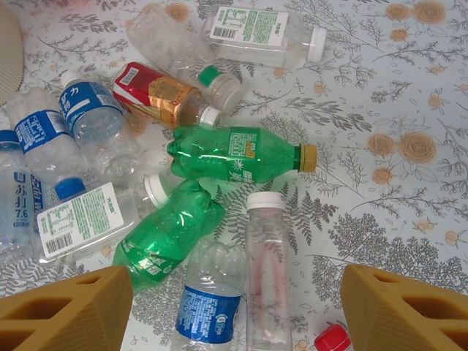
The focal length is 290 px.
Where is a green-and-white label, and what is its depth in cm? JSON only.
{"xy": [236, 25], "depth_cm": 36.7}
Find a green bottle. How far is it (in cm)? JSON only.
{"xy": [239, 153], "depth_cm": 29.4}
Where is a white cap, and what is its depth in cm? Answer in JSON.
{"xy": [265, 199], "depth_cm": 28.5}
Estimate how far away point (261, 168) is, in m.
0.298
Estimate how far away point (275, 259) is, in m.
0.257
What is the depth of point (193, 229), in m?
0.290
